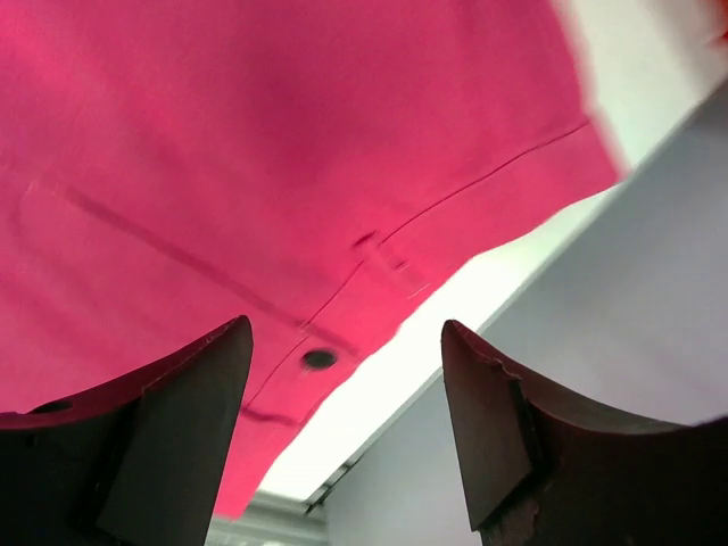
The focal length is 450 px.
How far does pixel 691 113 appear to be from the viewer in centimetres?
25.1

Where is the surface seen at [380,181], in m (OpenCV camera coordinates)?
(0.008, -0.051, 0.233)

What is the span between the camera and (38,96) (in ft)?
0.591

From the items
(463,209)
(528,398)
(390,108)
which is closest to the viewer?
(528,398)

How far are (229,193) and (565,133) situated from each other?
0.181 m

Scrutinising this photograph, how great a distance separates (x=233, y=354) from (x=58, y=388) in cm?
20.1

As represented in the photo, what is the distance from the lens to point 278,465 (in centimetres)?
34.5

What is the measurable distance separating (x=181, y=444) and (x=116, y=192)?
0.159 meters

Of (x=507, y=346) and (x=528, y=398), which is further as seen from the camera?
(x=507, y=346)

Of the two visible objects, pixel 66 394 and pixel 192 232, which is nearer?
pixel 192 232

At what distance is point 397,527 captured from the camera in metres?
0.351

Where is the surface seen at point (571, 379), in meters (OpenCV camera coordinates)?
(0.133, 0.064, 0.285)

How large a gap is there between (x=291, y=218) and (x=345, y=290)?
56 mm

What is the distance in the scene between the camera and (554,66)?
0.218 metres

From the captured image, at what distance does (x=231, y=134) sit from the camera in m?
0.205

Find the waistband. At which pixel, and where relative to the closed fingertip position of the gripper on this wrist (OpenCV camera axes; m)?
[453,228], offset (0.057, -0.046, 0.107)

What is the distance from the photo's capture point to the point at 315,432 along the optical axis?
0.332m

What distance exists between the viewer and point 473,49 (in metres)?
0.207
